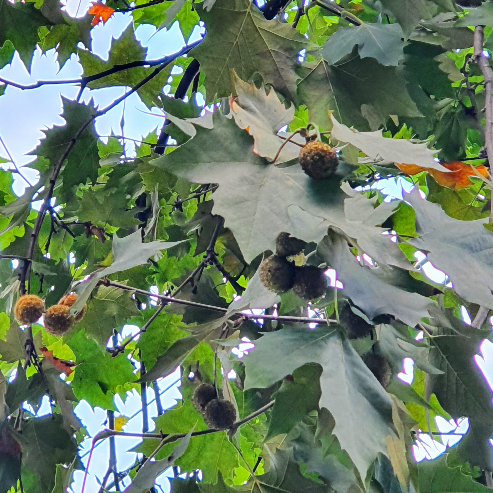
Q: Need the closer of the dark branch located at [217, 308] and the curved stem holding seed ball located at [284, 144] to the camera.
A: The curved stem holding seed ball
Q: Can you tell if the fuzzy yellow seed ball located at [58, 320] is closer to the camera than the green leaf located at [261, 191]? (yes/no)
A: No
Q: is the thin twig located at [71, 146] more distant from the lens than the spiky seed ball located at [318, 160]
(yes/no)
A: Yes
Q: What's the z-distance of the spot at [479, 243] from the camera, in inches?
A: 26.0 inches
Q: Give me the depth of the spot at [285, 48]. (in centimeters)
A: 86.4 centimeters
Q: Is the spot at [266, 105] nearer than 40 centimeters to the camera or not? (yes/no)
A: No
